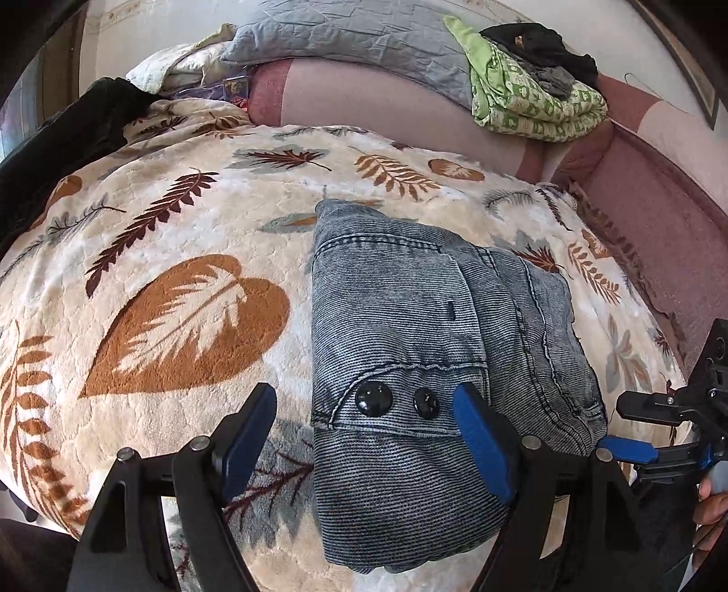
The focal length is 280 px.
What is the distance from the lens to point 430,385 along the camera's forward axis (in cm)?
11.5

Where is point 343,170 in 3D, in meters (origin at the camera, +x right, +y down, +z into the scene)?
(-0.027, -0.201, 0.356)

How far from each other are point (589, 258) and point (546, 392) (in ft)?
1.408

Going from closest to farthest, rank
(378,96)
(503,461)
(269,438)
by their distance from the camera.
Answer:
1. (503,461)
2. (269,438)
3. (378,96)

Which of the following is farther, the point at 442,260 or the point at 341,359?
the point at 442,260

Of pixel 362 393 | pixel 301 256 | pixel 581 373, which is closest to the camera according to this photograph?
pixel 362 393

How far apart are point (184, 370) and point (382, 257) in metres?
0.133

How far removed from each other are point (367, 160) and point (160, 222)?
30.5 cm

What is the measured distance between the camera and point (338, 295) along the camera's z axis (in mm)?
140

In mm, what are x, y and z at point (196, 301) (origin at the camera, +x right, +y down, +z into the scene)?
(-116, -9, 170)

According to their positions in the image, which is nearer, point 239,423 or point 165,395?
point 239,423

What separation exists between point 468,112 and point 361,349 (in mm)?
674

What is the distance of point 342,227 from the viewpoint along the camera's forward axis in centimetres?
17.1

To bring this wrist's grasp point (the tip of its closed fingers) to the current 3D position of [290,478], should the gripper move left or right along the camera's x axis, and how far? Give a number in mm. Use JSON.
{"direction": "left", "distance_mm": 35}

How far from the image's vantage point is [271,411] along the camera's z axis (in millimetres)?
102

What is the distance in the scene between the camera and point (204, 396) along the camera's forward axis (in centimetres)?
13.0

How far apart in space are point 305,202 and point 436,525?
0.295 m

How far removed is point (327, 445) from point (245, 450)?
3.5cm

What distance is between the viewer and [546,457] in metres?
0.061

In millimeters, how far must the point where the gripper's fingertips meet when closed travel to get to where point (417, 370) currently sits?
29

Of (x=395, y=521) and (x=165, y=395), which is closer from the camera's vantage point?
(x=395, y=521)

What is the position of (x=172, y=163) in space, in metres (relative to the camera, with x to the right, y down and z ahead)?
(-0.274, -0.216, 0.290)

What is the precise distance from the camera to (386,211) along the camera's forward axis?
0.301 m

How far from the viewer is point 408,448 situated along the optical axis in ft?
0.321

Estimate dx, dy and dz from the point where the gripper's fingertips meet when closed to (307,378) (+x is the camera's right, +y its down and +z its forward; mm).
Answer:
(-31, 2, 24)

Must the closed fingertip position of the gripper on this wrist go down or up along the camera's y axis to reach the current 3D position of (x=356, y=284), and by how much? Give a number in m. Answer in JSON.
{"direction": "up", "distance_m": 0.050}

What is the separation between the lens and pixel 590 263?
0.378m
